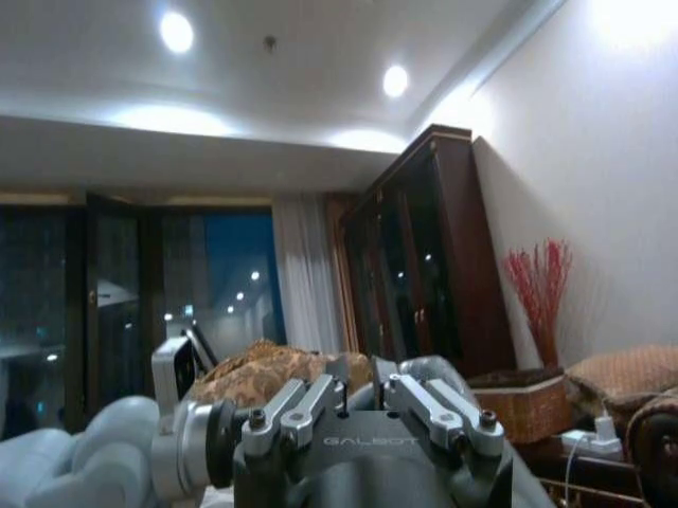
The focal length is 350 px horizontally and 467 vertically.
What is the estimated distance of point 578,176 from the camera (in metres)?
2.065

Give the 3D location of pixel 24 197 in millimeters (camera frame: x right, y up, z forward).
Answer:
(-2647, 404, 2869)

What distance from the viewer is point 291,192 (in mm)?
3736

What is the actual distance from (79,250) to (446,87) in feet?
10.979

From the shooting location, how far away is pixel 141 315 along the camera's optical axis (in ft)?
10.445

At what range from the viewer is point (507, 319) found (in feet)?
8.213

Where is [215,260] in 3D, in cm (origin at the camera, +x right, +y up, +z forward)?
(-129.1, 0.5, 353.6)

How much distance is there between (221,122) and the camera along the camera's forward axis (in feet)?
8.576

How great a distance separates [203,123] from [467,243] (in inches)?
80.59

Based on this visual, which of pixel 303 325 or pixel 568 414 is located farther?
pixel 303 325

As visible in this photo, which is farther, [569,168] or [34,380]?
[34,380]

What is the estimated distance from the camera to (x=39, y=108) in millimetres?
2118

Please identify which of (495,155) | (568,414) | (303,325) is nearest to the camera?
(568,414)

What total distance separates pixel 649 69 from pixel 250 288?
3.293 metres

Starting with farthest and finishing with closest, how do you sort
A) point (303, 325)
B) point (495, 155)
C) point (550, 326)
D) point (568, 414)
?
1. point (303, 325)
2. point (495, 155)
3. point (550, 326)
4. point (568, 414)

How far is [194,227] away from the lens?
3.506 metres

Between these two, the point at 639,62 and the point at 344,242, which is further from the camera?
the point at 344,242

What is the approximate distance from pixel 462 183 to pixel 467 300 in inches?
26.41

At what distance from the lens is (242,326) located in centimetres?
352.9

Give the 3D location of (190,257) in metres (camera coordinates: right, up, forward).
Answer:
(-1.513, 0.029, 3.443)

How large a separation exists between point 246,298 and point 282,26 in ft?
6.860

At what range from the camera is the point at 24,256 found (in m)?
2.813

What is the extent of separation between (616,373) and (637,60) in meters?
1.248
